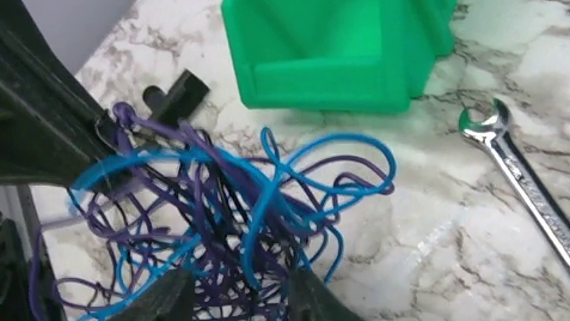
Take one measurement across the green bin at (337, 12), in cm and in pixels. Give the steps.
Real size ≈ 13.3 cm
Edge pixels: (224, 20), (449, 20)
Size in the image = 449 - 224 = 225 px
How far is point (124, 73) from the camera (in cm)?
51.5
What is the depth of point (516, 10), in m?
0.259
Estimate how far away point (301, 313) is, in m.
0.113
